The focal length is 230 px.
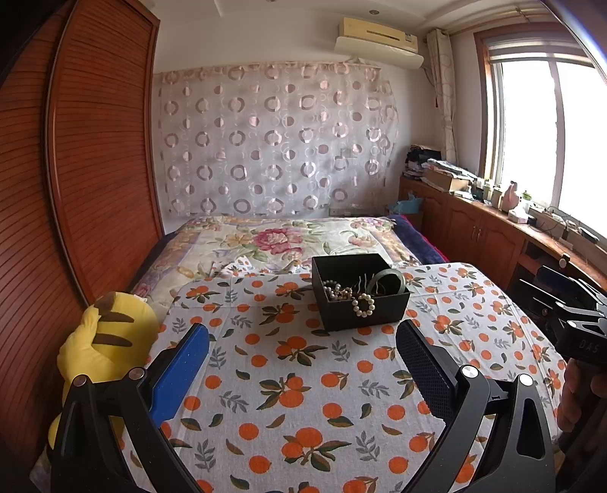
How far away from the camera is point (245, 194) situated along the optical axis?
209.4 cm

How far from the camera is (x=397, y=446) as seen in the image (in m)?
0.17

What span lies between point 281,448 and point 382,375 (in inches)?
5.99

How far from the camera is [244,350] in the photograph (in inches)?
11.63

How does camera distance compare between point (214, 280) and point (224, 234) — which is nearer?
point (214, 280)

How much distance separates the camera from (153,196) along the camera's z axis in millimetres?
1092

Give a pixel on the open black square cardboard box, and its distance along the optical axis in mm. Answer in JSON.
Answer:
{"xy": [360, 308], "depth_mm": 308}

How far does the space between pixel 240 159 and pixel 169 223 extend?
97.7cm

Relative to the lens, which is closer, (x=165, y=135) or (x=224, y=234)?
(x=224, y=234)

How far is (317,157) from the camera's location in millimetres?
2030

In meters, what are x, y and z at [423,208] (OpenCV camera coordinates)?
(1.094, -0.447, 1.892)

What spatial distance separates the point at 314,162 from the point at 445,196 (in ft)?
3.96

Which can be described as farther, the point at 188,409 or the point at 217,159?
the point at 217,159

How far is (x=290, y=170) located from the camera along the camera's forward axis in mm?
2054

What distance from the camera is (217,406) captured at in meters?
0.21

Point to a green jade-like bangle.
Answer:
(386, 281)

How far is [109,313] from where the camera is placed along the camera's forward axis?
39.1 centimetres

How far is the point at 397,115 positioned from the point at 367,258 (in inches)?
87.14

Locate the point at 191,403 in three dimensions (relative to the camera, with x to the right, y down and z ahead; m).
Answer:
(-0.131, 0.171, 0.212)
